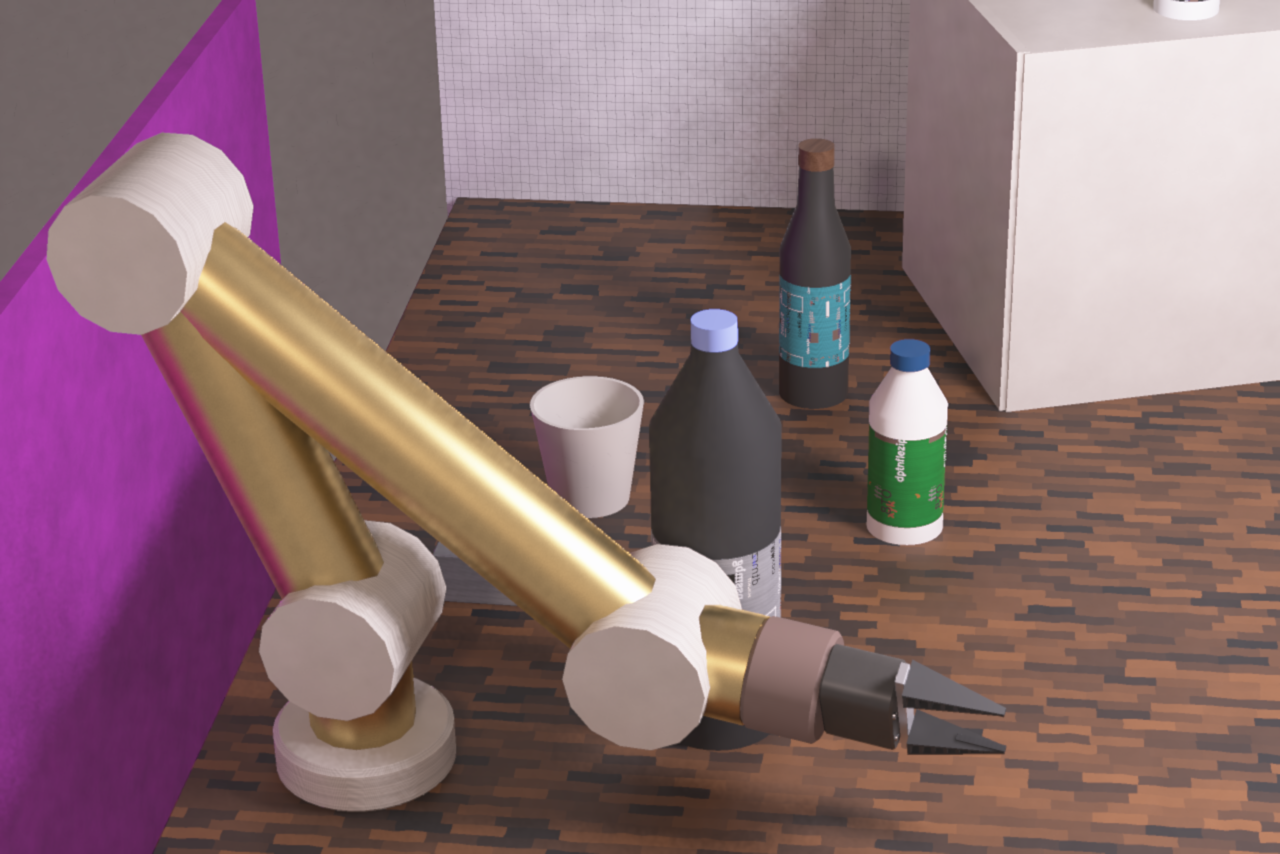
pixel x=99, y=588 camera range (cm) = 219
greater camera distance (pixel x=483, y=849, the cup located at x=589, y=440) = cup located at x=589, y=440
spatial distance the cup located at x=589, y=440 to the bottle located at x=906, y=450 (cm) = 25
pixel x=1005, y=652 camera range (cm) = 190
true distance pixel x=1005, y=652 to pixel x=99, y=588 (cm) = 78
viewer distance to the bottle located at x=906, y=450 (cm) = 199
pixel x=1114, y=281 distance from viewpoint (cm) = 218
